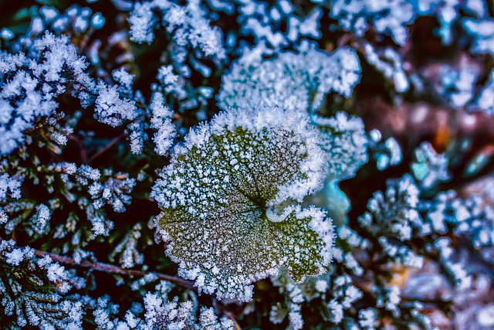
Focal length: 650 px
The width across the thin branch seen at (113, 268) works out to 0.2 centimeters.
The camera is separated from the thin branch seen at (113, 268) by 15.0 centimeters.
